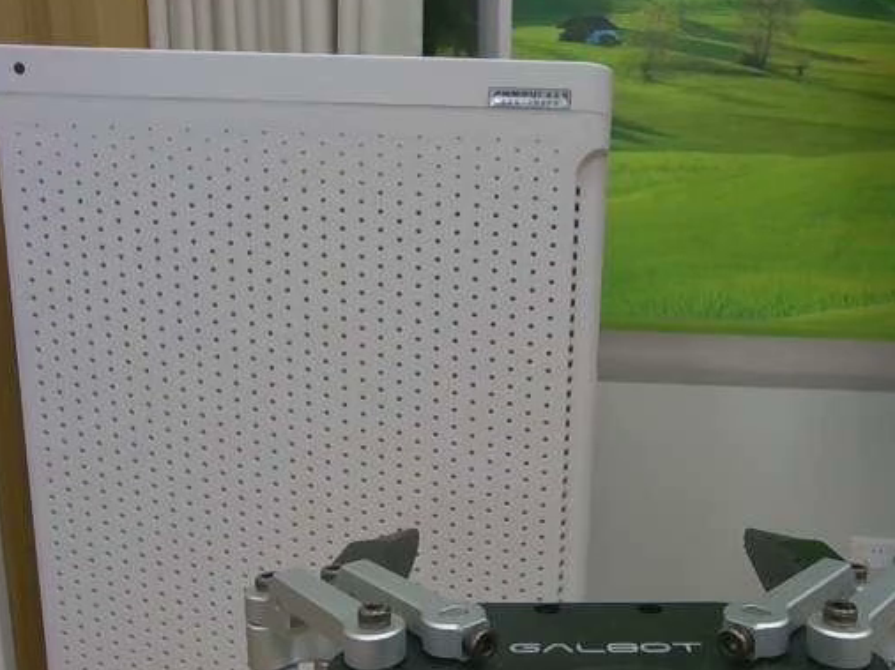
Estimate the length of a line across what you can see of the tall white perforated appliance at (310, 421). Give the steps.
Physical size ≈ 53.9 cm
Endpoints: (25, 421), (589, 421)
Size in the image = 589 − 25 = 564 px
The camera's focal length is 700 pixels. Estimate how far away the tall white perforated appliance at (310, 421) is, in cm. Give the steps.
Depth = focal length × physical size / size in the image = 700 × 53.9 / 564 = 66.9 cm
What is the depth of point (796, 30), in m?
1.056
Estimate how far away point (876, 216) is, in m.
1.102
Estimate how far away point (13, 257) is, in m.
0.631
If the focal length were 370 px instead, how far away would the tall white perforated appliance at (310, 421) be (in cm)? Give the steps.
Depth = focal length × physical size / size in the image = 370 × 53.9 / 564 = 35.4 cm
